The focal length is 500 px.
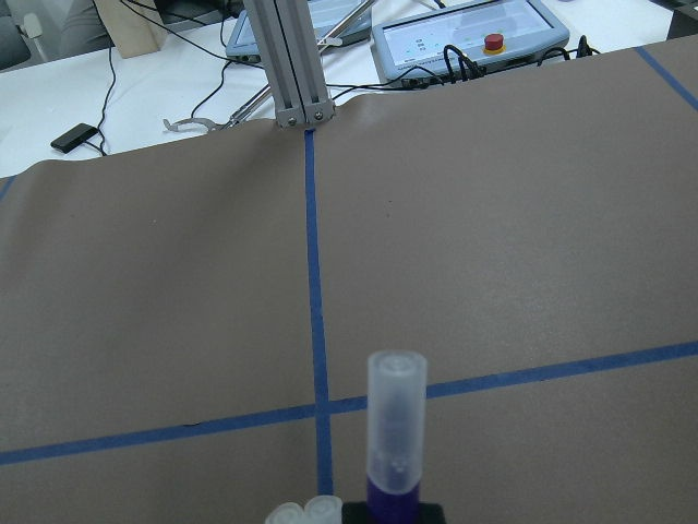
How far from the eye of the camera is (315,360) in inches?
15.02

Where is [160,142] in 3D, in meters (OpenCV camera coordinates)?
(-0.323, -0.202, 0.861)

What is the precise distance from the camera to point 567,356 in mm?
347

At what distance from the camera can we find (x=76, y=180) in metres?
0.623

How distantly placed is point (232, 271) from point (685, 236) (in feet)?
1.249

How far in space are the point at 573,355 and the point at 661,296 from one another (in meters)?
0.084

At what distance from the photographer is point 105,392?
398mm

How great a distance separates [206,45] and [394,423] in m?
1.135

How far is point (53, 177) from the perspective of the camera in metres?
0.638

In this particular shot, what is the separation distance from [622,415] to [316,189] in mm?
338

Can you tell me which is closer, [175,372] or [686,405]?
[686,405]

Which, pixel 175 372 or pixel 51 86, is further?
pixel 51 86

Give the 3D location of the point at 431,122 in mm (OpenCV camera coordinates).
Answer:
(92, -154, 566)

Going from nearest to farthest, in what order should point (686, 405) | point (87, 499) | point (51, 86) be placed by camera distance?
1. point (686, 405)
2. point (87, 499)
3. point (51, 86)

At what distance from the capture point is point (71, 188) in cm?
61.3

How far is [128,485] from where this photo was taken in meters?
0.341

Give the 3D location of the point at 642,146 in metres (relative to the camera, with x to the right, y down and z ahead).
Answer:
(0.278, -0.107, 0.476)

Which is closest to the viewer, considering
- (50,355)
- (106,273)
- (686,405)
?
(686,405)

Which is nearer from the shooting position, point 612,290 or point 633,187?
point 612,290

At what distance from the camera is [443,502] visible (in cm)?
29.8

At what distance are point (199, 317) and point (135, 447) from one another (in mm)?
115

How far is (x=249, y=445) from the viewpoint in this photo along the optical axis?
34.5 cm

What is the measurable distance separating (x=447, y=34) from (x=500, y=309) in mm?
648
